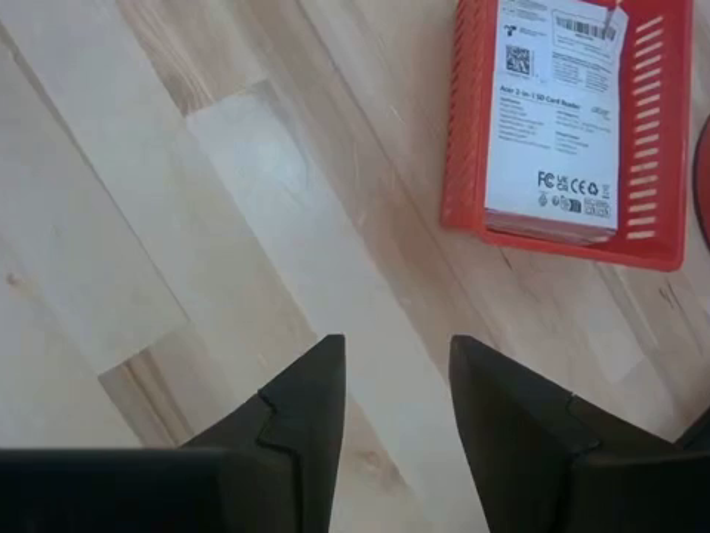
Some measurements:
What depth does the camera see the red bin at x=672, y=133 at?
23.3 centimetres
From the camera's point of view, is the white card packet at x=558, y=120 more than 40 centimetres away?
no
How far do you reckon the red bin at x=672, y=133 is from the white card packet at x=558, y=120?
5.6 centimetres
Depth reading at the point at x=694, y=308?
30.1 centimetres
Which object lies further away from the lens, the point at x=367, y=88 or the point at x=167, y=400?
the point at x=367, y=88
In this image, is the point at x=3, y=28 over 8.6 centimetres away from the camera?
yes
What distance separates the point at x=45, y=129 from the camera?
19.6 centimetres
